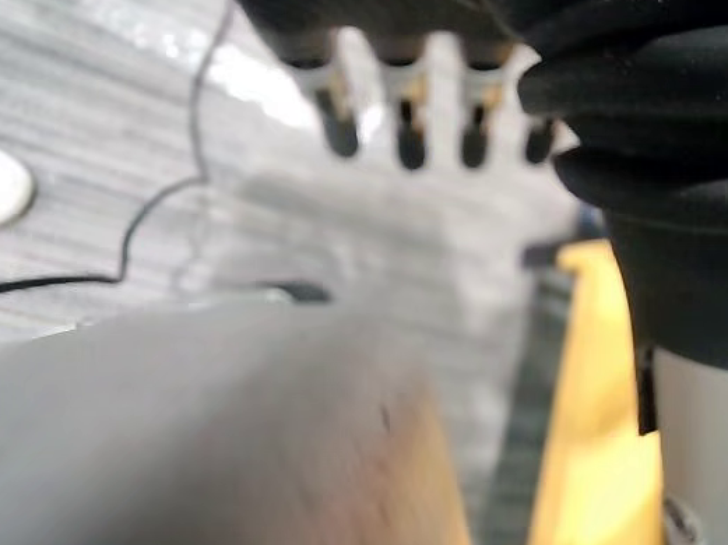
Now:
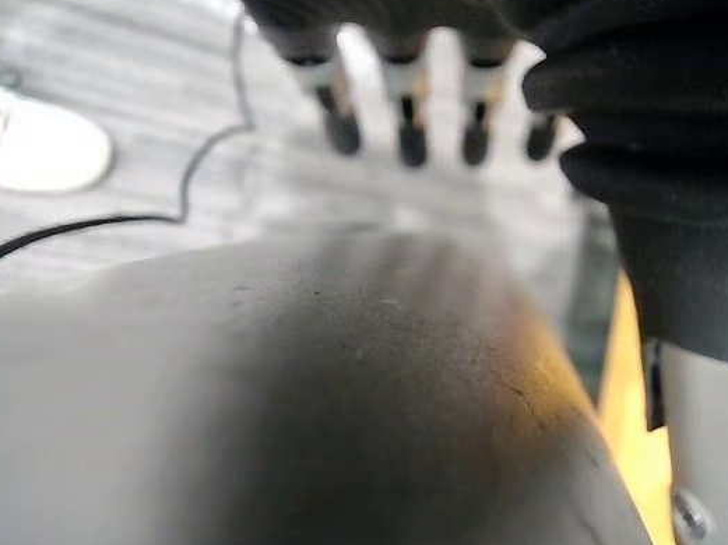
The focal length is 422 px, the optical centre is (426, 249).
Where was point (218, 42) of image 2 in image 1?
[173, 90]
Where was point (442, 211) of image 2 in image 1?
[392, 272]
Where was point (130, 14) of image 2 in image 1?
[78, 54]
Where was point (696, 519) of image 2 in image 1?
on the gripper
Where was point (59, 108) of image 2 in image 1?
out of view
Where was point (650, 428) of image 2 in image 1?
on the gripper
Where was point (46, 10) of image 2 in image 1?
out of view
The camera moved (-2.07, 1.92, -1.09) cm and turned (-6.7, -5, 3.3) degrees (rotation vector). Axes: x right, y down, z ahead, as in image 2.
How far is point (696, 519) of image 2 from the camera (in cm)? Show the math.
Match in image 1: it moves with the camera, so can't triangulate
Estimated depth: about 7.3 cm
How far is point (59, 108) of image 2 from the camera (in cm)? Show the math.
Match in image 1: out of view, so can't triangulate
Estimated depth: about 47.4 cm
